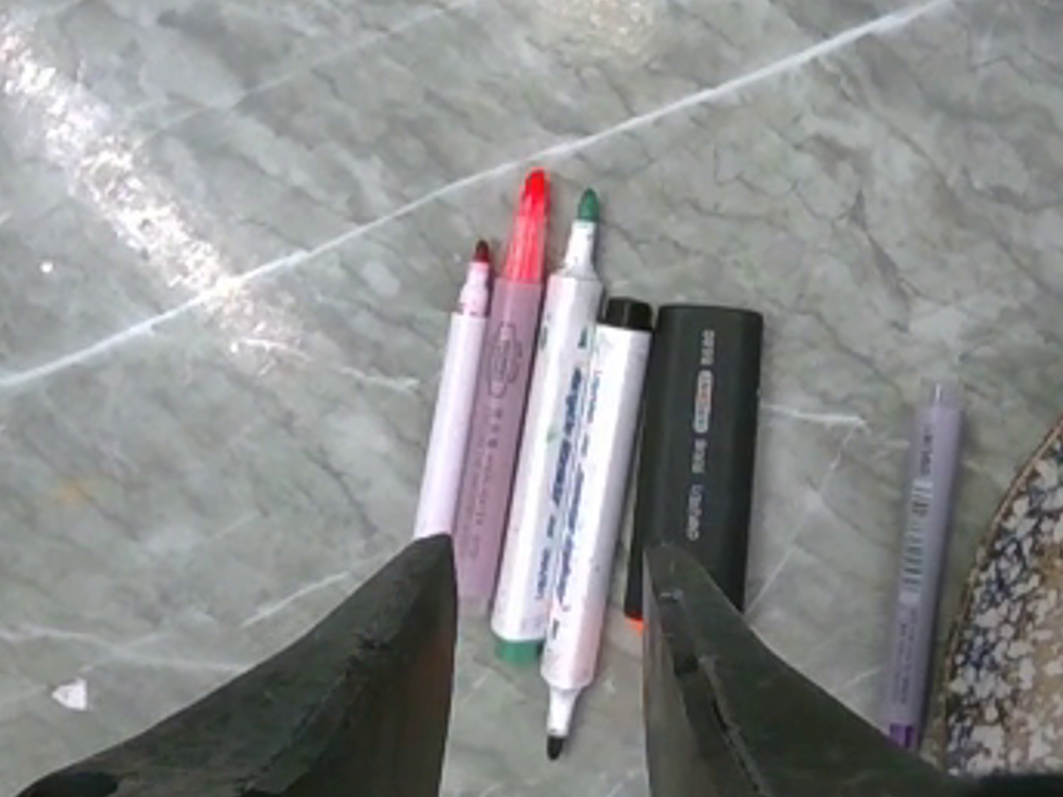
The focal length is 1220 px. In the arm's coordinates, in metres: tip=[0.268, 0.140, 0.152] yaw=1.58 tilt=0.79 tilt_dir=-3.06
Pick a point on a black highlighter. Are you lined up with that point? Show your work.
Black highlighter: pixel (703, 378)
Where the gripper would land if lowered vertically: (613, 448)
Offset right in the picture ≈ 0.020 m
Offset up in the picture ≈ 0.016 m
Picture right, in the arm's axes = (cos(yaw), sin(yaw)) = (cos(1.58), sin(1.58)) = (-0.009, 1.000)
Picture up, in the arm's axes = (-sin(yaw), cos(yaw)) = (-1.000, -0.009)
Move = offset right * picture right + offset up * picture up = 0.020 * (-0.009, 1.000) + 0.016 * (-1.000, -0.009) = (-0.016, 0.020) m
Target = tip + move = (0.268, 0.140) + (-0.016, 0.020) = (0.252, 0.160) m
Length of the move = sqrt((-0.016)^2 + 0.020^2) = 0.026 m
Lined up (within 0.02 m)? 0.026 >= 0.02, so no
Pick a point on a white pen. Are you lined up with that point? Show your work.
White pen: pixel (471, 319)
Where the gripper would land if lowered vertically: (613, 448)
Offset right in the picture ≈ -0.034 m
Offset up in the picture ≈ 0.029 m
Picture right, in the arm's axes = (cos(yaw), sin(yaw)) = (cos(1.58), sin(1.58)) = (-0.009, 1.000)
Picture up, in the arm's axes = (-sin(yaw), cos(yaw)) = (-1.000, -0.009)
Move = offset right * picture right + offset up * picture up = -0.034 * (-0.009, 1.000) + 0.029 * (-1.000, -0.009) = (-0.029, -0.034) m
Target = tip + move = (0.268, 0.140) + (-0.029, -0.034) = (0.239, 0.106) m
Length of the move = sqrt((-0.029)^2 + (-0.034)^2) = 0.045 m
Lined up (within 0.02 m)? 0.045 >= 0.02, so no
